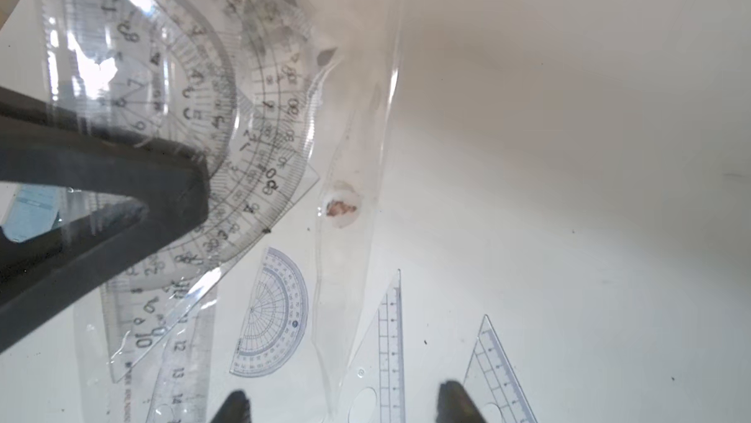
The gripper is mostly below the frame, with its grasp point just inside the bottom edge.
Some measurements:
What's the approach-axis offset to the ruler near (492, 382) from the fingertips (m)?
0.119 m or so.
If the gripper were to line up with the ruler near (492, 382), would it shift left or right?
My answer: right.
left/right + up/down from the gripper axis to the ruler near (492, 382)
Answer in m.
Move the gripper 0.098 m to the right and 0.136 m down.
